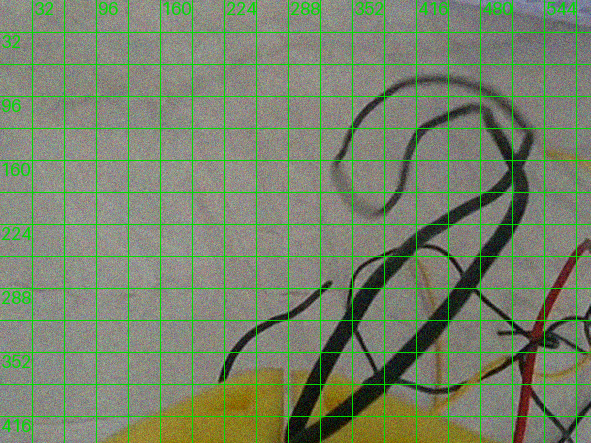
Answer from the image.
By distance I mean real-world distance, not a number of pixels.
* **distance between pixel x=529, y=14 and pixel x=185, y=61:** 17.7 cm
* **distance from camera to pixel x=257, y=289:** 29.3 cm
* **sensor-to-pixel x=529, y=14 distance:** 33.1 cm
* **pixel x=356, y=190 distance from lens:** 30.7 cm
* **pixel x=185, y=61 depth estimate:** 30.4 cm
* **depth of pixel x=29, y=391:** 27.1 cm
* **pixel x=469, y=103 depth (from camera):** 32.4 cm
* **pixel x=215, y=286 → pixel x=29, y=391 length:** 8.6 cm
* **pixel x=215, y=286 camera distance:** 29.0 cm
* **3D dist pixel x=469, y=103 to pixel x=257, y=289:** 13.9 cm
